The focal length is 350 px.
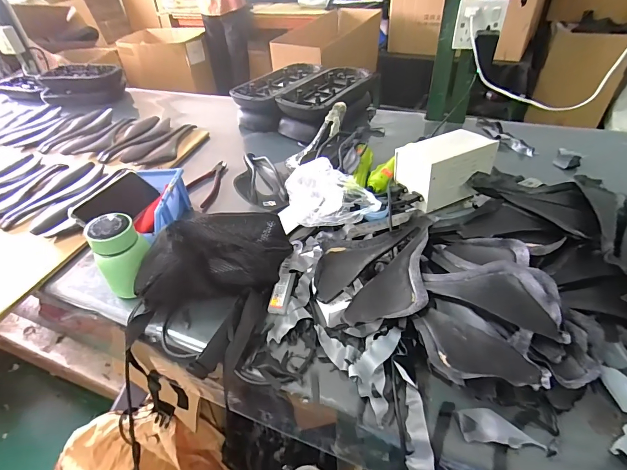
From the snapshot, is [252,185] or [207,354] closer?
[207,354]

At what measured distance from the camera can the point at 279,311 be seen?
0.50 m

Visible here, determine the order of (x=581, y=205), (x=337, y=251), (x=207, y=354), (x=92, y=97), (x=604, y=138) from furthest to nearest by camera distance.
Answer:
(x=92, y=97) → (x=604, y=138) → (x=581, y=205) → (x=337, y=251) → (x=207, y=354)

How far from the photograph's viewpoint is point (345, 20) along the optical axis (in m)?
2.48

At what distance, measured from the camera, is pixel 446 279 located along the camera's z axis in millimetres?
475

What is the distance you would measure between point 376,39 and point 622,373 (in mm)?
2571

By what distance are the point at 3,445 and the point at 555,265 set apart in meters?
1.79

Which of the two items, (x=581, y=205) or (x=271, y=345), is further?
(x=581, y=205)

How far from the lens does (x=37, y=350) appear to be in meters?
1.31

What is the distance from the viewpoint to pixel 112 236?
494 mm

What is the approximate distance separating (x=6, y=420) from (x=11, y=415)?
22 millimetres

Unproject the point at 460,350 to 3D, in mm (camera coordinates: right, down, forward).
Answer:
(161, 128, 398)

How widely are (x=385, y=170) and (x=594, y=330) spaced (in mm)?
404

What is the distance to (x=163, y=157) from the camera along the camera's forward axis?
0.86 meters

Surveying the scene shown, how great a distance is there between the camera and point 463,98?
0.89 meters

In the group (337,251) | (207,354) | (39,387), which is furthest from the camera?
(39,387)

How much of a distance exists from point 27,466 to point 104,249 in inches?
49.09

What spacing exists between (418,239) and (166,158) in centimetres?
64.2

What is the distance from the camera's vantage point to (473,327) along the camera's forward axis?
42.3cm

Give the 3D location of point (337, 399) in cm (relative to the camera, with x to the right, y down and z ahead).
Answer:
(2.8, 19.4, 41.6)

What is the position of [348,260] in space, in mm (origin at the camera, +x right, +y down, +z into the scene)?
(50, 38, 518)

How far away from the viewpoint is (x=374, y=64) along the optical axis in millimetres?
2597

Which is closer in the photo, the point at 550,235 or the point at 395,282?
the point at 395,282
